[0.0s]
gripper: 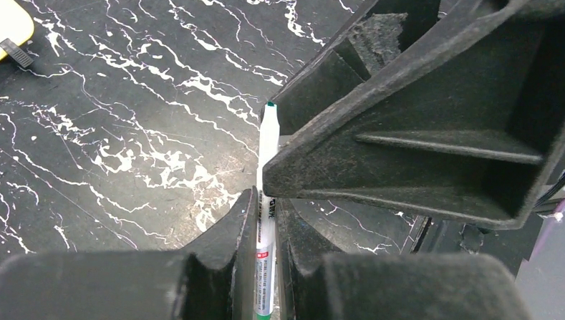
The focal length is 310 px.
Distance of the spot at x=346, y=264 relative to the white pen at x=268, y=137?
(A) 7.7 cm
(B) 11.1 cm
A
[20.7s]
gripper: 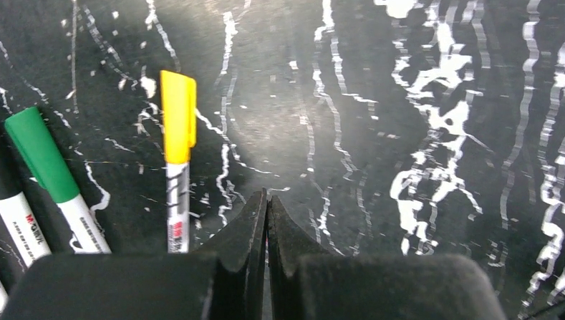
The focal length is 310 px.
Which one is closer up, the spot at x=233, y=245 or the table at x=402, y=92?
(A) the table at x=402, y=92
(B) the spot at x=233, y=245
B
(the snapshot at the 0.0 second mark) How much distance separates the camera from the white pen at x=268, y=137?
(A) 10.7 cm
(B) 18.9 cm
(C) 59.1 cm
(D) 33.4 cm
A
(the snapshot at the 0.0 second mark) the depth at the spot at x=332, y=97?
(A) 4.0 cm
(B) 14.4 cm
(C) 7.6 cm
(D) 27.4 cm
B
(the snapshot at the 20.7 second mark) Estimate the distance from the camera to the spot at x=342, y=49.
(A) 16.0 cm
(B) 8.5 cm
A
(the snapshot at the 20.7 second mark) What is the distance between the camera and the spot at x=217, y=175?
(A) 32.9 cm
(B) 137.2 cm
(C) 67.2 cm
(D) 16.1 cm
D
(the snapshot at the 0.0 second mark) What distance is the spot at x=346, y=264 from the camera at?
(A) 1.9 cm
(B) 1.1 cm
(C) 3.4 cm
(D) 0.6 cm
C
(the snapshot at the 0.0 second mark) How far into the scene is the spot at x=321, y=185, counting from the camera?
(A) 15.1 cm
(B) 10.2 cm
B
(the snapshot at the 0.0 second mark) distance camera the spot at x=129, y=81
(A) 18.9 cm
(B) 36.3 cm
B
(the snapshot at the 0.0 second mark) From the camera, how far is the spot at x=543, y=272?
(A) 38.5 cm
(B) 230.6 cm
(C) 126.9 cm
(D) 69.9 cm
A
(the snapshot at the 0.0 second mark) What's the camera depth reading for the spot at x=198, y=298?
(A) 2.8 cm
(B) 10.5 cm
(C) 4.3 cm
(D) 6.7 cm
C
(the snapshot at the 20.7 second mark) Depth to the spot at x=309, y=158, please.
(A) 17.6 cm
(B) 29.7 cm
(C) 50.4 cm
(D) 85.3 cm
A
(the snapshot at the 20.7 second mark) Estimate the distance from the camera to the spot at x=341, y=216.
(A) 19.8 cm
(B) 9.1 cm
A
